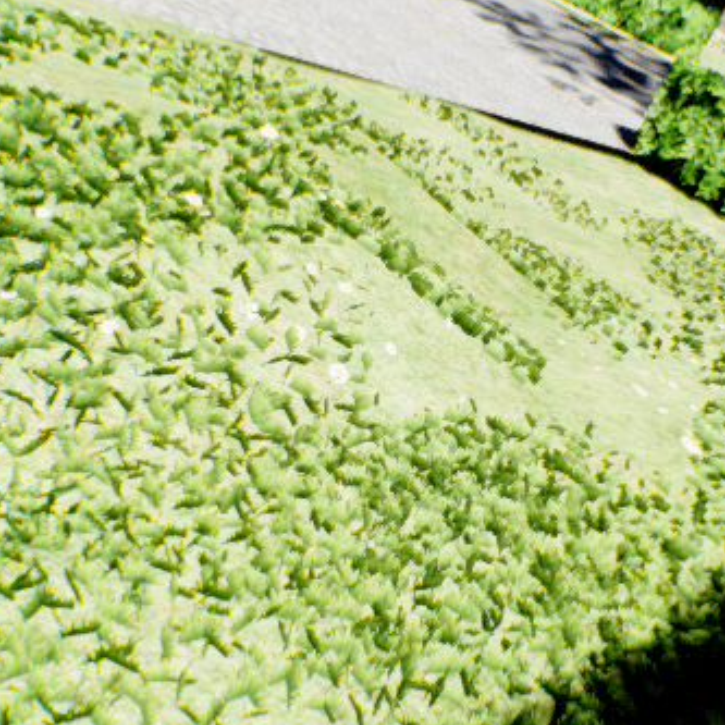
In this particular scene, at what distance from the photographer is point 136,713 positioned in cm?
189

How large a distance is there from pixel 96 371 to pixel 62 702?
108 centimetres

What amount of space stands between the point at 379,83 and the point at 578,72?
35.7ft

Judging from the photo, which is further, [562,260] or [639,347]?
[562,260]

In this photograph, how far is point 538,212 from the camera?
721cm

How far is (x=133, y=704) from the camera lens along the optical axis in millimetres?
1907

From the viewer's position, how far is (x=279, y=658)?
2.13 meters

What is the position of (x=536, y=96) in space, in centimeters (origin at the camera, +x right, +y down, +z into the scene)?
(350, -526, 1331)

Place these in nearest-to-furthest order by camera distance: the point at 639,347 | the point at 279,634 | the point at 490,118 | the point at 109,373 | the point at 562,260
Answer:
the point at 279,634, the point at 109,373, the point at 639,347, the point at 562,260, the point at 490,118

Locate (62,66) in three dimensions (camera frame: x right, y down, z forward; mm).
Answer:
(-1778, -1796, 4403)

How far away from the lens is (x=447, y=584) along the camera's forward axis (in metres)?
2.55

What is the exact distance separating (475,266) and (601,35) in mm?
27518

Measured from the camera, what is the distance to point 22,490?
2.26 meters

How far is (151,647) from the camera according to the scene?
204 cm

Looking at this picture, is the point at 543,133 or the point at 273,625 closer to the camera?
the point at 273,625

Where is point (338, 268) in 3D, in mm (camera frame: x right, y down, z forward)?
(-98, -472, 3500)

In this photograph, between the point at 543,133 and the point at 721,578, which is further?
the point at 543,133

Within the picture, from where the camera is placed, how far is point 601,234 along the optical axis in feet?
25.0

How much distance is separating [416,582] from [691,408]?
2.81 m

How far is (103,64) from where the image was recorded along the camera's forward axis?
468cm

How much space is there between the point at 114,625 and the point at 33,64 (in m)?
3.51

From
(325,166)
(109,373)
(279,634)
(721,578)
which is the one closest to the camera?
(279,634)

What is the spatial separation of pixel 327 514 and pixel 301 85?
17.1ft
